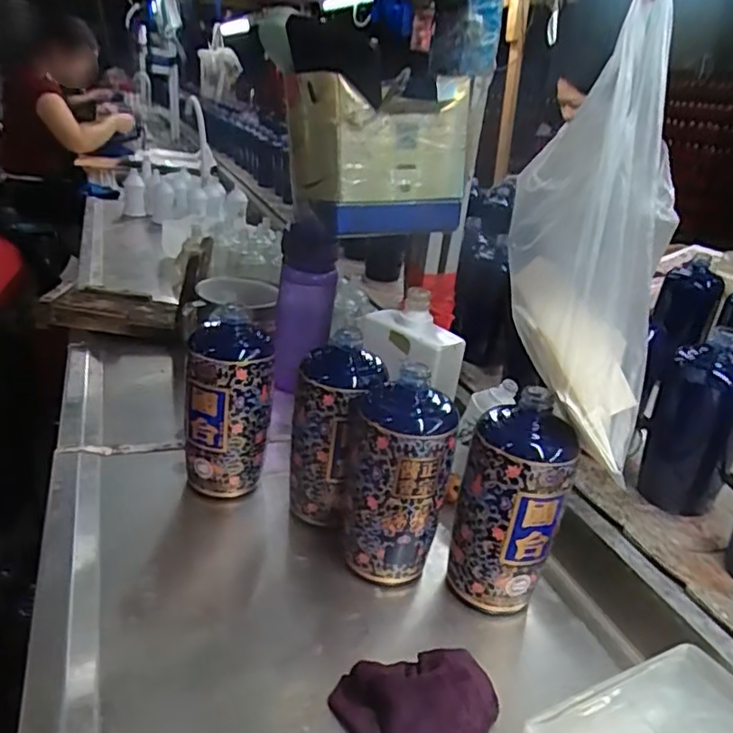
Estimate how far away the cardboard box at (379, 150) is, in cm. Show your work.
Edges: (289, 155), (466, 155)
True size ~ 17.5 cm
Size in the image = 466 - 289 = 177 px
Focal length ~ 620 px
Depth = focal length * true size / size in the image = 620 * 17.5 / 177 = 61.3 cm
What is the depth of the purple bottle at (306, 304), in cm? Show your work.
Edges: (307, 215), (291, 393)
True size ~ 23.3 cm
Size in the image = sqrt((307 - 291)**2 + (393 - 215)**2) = 179 px
Depth = focal length * true size / size in the image = 620 * 23.3 / 179 = 80.7 cm
